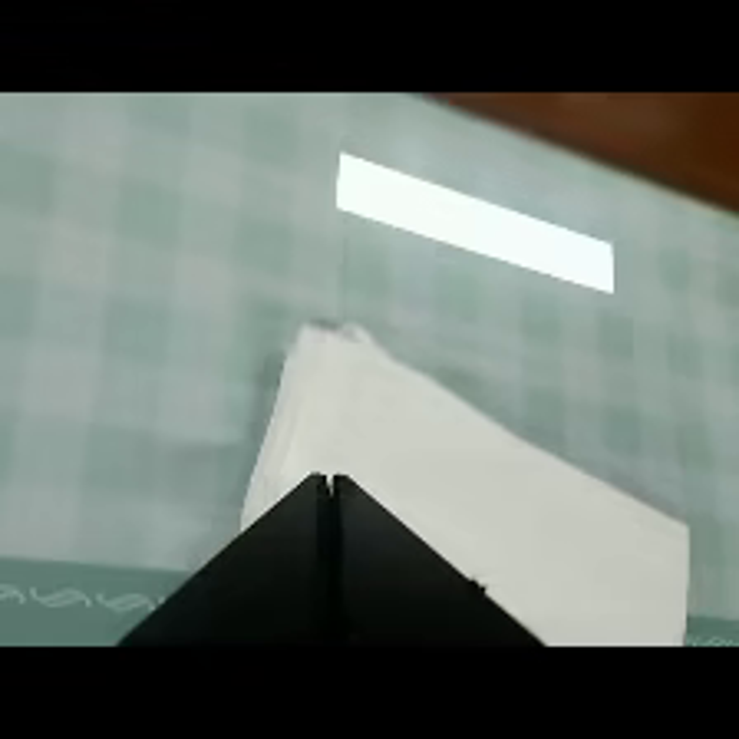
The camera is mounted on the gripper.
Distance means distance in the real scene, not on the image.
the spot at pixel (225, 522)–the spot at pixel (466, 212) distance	30 cm
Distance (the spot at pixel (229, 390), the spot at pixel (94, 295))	10 cm
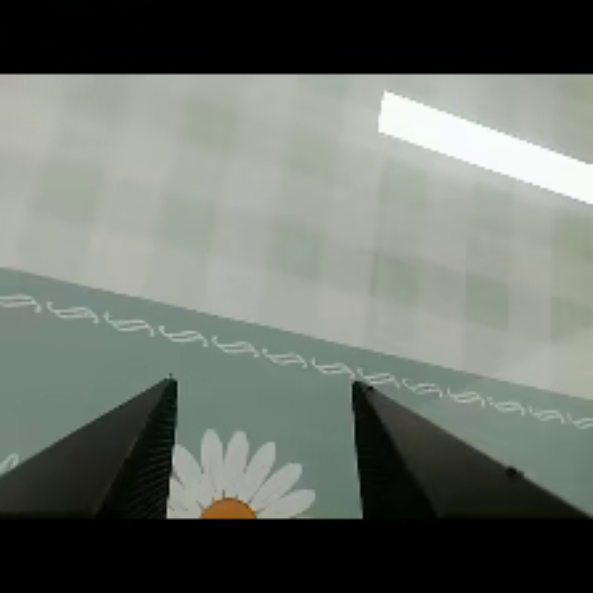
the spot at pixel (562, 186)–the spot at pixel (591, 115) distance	9 cm
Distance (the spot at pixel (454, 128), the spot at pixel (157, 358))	31 cm
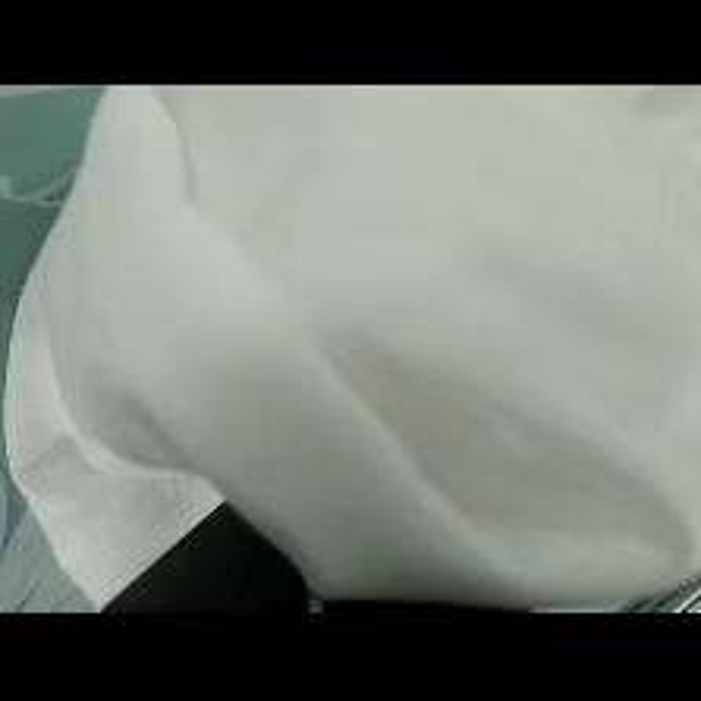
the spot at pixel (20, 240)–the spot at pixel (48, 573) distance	9 cm
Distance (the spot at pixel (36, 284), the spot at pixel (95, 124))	4 cm
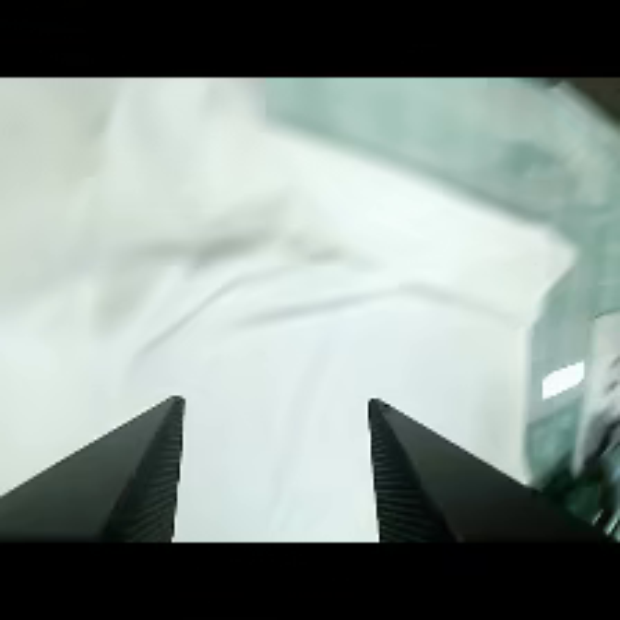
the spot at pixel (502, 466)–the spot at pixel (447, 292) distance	25 cm
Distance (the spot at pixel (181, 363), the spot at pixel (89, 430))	6 cm
